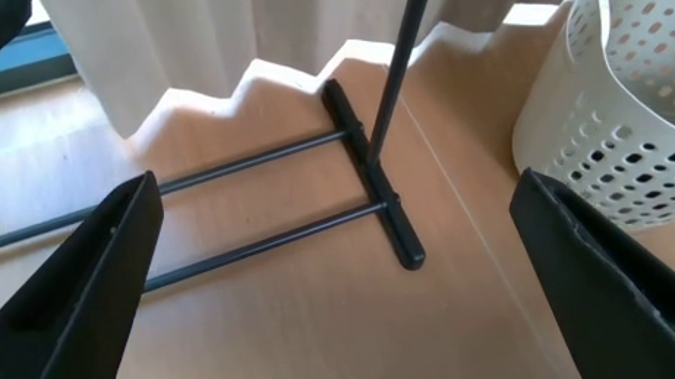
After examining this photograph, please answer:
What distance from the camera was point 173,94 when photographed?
954mm

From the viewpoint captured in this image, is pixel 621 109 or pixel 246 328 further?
pixel 246 328

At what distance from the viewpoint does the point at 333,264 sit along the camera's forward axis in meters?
0.829

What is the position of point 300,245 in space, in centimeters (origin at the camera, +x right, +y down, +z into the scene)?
(-6.6, 9.8, 84.1)

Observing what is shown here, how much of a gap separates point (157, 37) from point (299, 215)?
15.46 inches

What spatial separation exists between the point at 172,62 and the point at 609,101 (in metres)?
0.695

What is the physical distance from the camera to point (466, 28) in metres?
1.074

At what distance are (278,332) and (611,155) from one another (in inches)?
22.11

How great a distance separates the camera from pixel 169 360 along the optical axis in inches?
28.66

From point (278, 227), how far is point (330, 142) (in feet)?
0.680

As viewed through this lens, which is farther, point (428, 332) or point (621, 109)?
point (428, 332)

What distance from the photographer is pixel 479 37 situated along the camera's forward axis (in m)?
1.102

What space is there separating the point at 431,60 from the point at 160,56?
57.2 centimetres

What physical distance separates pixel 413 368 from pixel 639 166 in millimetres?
439

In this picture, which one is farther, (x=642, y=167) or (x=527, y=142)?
(x=527, y=142)

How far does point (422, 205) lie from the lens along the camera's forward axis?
2.949 feet

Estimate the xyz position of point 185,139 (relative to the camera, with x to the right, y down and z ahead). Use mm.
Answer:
(-299, -98, 924)

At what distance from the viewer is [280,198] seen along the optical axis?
34.70 inches

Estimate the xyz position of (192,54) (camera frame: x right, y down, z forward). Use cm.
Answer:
(-25.5, -23.6, 83.1)

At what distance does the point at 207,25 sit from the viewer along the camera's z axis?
77.7cm

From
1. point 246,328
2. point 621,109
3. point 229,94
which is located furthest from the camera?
point 229,94

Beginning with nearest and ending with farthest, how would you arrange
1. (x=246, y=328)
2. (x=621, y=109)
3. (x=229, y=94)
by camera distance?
1. (x=621, y=109)
2. (x=246, y=328)
3. (x=229, y=94)

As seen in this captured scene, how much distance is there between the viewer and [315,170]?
916 mm
